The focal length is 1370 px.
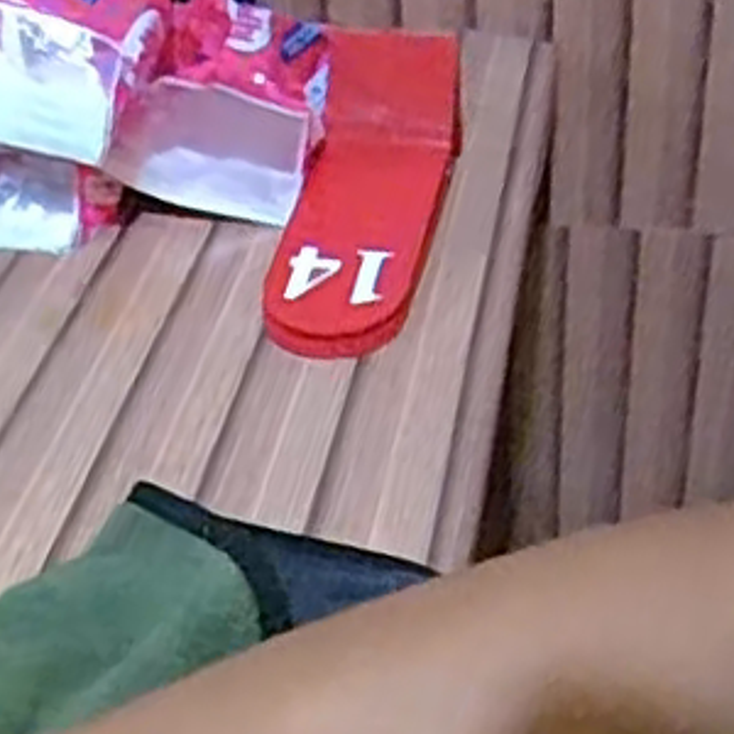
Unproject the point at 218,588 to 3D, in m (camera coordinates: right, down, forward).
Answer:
(-0.044, 0.066, 0.413)

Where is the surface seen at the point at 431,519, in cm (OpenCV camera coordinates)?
(2.2, 5.2, 47.3)

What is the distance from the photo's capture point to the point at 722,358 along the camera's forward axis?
0.89 metres

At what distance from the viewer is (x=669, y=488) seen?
922 mm

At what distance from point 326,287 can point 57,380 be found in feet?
0.38

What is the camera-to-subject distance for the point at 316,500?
0.48 m

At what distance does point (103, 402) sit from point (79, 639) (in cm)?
14.7

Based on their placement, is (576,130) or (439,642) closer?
(439,642)

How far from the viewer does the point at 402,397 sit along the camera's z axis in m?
0.53

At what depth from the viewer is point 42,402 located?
538mm

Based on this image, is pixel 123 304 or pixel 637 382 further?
pixel 637 382

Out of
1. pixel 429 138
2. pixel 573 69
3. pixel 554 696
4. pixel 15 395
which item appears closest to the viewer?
pixel 554 696

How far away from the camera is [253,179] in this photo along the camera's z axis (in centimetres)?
62.3

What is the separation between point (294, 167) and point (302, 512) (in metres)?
0.20

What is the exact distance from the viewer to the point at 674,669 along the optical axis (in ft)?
1.12

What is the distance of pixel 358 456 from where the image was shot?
50.0cm

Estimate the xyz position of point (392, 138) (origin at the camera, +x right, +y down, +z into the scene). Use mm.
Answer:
(12, -105, 627)

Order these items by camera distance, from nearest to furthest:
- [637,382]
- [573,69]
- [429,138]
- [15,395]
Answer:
[15,395] < [429,138] < [573,69] < [637,382]

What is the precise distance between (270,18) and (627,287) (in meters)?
0.34

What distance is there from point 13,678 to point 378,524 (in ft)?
0.45

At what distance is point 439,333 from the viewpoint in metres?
0.55

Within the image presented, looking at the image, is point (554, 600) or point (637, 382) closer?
point (554, 600)

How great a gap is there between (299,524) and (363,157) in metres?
0.22
